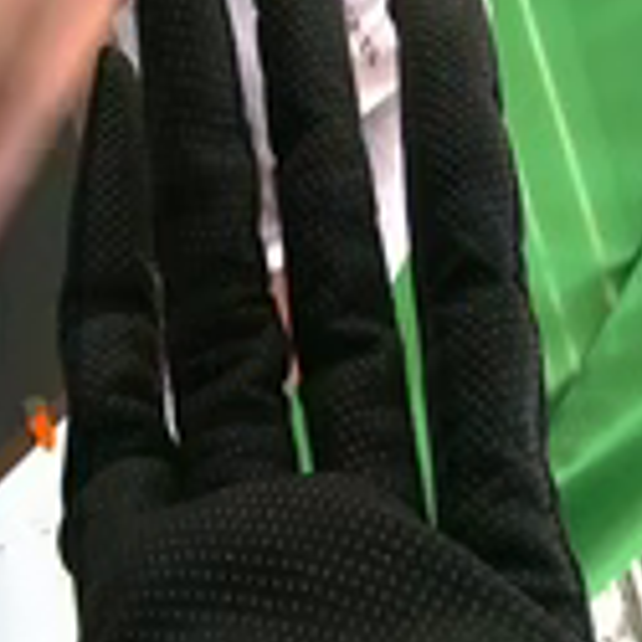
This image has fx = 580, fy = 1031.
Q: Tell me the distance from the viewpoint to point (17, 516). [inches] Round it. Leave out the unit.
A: 10
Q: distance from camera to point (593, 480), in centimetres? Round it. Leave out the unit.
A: 154
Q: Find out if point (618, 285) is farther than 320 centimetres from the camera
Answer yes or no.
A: No.
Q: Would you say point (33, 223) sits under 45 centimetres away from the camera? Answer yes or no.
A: Yes.
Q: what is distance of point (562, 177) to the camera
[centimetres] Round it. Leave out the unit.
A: 147
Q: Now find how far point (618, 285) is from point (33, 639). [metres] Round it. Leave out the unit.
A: 1.52
